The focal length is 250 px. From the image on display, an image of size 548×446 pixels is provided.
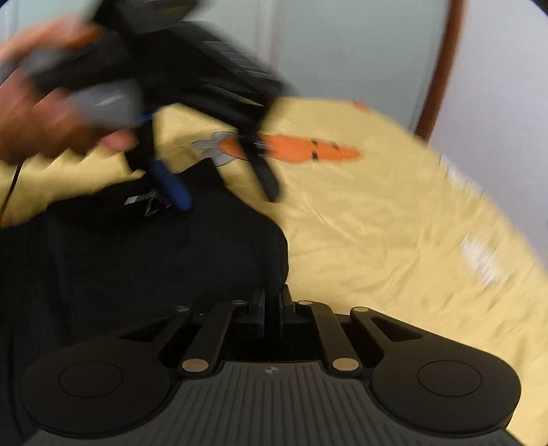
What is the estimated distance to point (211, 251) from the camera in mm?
169

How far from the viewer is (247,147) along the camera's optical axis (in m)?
0.171

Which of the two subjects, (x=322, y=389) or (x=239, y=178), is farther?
(x=239, y=178)

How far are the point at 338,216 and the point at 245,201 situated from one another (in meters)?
0.088

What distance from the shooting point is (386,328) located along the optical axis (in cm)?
7.6

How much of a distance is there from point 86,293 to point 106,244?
0.146 feet

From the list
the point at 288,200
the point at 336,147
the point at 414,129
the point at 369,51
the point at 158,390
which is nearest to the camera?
the point at 158,390

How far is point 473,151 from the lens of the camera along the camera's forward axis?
2.776 ft

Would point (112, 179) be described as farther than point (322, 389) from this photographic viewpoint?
Yes

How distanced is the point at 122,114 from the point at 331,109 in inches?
15.73

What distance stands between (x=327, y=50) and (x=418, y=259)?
0.761 metres

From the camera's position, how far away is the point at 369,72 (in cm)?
76.3

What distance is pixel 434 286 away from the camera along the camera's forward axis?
0.185m

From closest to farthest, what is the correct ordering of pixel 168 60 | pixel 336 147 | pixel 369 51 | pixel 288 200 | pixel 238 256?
1. pixel 168 60
2. pixel 238 256
3. pixel 288 200
4. pixel 336 147
5. pixel 369 51

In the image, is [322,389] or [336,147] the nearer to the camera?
[322,389]

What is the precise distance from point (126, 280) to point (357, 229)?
0.192 meters

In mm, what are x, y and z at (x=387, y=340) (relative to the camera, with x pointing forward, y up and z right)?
(65, -32, 34)

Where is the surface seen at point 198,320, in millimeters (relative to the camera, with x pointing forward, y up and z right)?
(84, -32, -26)

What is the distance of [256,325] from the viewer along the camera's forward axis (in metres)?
0.091

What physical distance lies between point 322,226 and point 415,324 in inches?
4.54

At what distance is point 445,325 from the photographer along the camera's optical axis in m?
0.159

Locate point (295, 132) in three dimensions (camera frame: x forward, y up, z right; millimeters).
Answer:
(346, 139, 32)

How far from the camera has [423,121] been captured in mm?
1006
